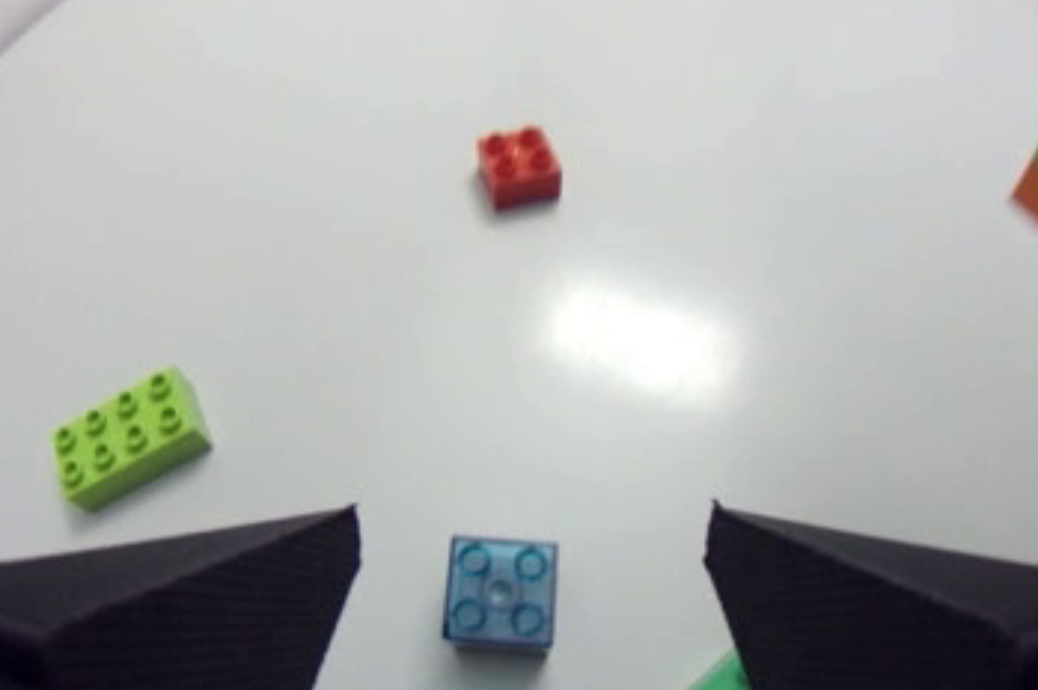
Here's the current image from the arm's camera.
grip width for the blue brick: 1.2 in
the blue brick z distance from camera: 7.1 in
